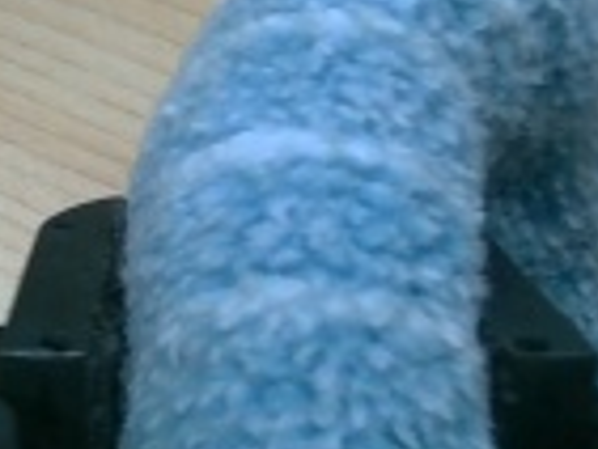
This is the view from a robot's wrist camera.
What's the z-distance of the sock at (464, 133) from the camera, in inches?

3.3 in, roughly.

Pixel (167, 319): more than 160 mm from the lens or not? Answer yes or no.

No

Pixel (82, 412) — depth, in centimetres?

The depth is 7.1 cm.

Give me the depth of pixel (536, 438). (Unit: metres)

Pixel (536, 438) sits about 0.076 m away.

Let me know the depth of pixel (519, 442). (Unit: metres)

Approximately 0.076 m.

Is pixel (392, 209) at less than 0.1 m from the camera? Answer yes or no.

Yes

